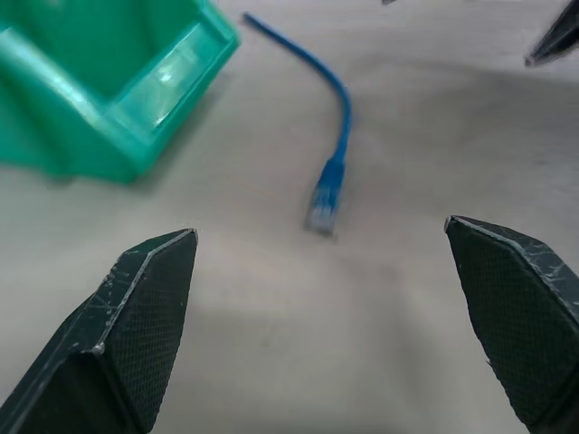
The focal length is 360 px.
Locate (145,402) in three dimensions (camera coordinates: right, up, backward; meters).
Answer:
(-0.027, -0.035, -0.067)

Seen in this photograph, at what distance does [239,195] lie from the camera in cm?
16.2

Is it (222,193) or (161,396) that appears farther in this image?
(222,193)

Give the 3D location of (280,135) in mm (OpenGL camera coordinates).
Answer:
(-5, 44, -190)

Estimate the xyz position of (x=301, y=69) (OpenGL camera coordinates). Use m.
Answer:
(0.008, 0.099, -0.237)

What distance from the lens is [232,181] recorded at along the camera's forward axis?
0.17 metres

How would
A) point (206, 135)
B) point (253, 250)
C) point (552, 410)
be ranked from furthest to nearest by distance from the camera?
point (206, 135), point (253, 250), point (552, 410)

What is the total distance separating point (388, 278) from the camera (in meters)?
0.13

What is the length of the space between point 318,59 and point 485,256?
0.663ft

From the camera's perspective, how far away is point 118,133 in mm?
153

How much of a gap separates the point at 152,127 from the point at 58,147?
4.4 centimetres

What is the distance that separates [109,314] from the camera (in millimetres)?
60

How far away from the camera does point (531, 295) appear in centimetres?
6.5

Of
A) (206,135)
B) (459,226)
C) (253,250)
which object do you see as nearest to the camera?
(459,226)

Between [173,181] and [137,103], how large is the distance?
0.04m

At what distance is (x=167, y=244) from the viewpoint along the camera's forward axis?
8.3cm

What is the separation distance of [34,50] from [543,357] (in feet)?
0.60

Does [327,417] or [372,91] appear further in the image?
[372,91]

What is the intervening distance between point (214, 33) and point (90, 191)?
11.4cm

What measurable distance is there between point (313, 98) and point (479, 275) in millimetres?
157

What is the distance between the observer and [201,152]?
18.5 centimetres

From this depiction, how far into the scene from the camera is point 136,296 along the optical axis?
6.4 cm

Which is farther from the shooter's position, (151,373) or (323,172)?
(323,172)
